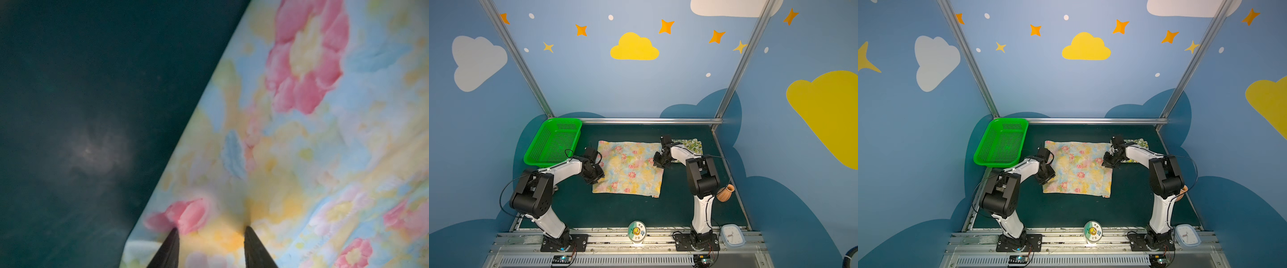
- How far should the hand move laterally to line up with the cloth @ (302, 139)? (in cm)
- The TCP must translate sideways to align with the cloth @ (302, 139), by 5.1cm right.
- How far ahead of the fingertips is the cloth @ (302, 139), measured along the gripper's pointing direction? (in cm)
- For the fingertips to be even with the cloth @ (302, 139), the arm must advance 1.3cm.
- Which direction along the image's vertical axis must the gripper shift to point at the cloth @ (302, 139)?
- Pointing the TCP at the cloth @ (302, 139) means moving it in the image up.
